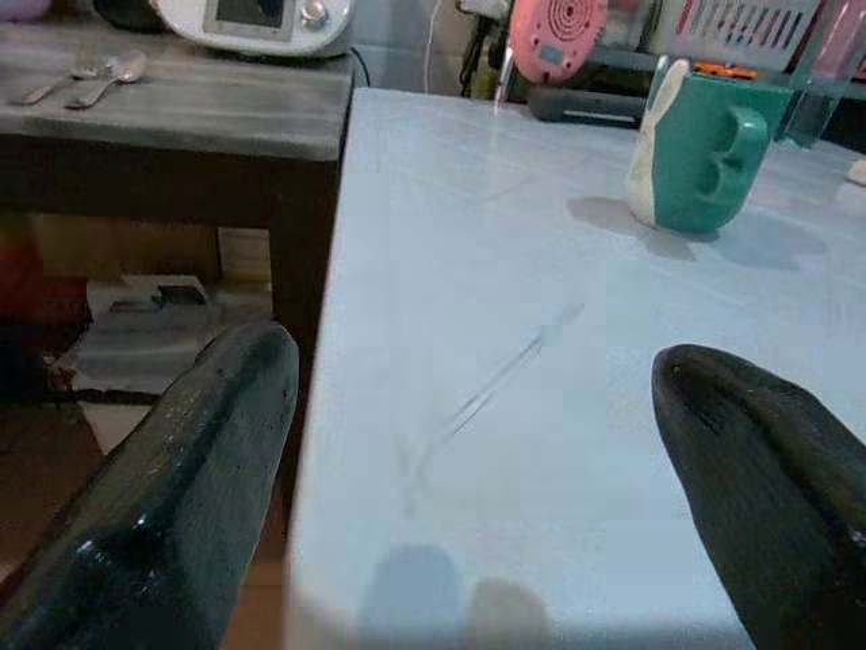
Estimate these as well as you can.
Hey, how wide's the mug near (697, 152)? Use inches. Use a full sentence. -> The real-world width of the mug near (697, 152) is close to 3.1in.
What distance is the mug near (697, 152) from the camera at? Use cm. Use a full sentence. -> In this image, the depth of the mug near (697, 152) is roughly 33.4cm.
